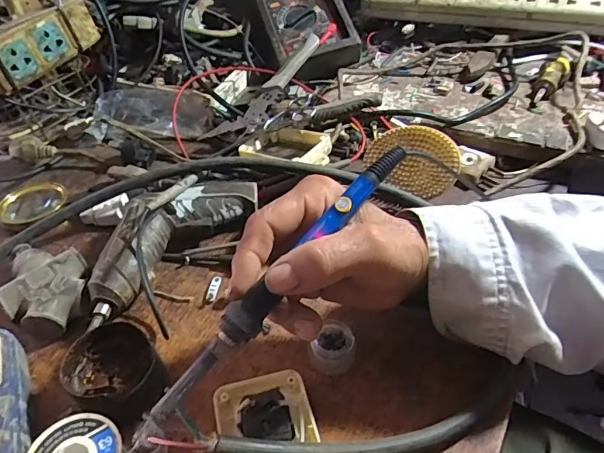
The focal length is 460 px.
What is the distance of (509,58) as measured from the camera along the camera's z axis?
0.599 m

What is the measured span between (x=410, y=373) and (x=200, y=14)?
551mm

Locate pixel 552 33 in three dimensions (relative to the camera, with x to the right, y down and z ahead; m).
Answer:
(0.326, -0.252, 0.594)

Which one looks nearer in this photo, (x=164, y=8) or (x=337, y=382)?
(x=337, y=382)

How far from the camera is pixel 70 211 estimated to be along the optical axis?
1.352 ft

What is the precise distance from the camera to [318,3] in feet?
2.045

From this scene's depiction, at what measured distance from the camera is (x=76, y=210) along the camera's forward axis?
41.4cm

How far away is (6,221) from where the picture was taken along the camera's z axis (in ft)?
1.448

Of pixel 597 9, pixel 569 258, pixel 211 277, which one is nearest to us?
pixel 569 258

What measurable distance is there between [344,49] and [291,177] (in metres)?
0.231

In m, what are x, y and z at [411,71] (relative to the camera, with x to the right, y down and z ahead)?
(0.148, -0.210, 0.615)

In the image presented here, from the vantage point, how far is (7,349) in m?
0.317

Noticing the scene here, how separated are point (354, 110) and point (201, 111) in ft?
0.644

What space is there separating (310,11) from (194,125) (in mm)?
231

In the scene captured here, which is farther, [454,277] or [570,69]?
[570,69]

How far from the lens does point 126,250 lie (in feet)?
1.188

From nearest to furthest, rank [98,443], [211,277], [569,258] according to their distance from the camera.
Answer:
[98,443], [569,258], [211,277]

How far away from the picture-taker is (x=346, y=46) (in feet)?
1.937

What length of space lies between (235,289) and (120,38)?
50.9cm

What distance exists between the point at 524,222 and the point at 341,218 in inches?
5.08

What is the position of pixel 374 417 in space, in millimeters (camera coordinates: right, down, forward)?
(48, 127, 305)

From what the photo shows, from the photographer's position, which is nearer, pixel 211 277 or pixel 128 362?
pixel 128 362

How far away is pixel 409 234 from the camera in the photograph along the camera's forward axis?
27.7 cm
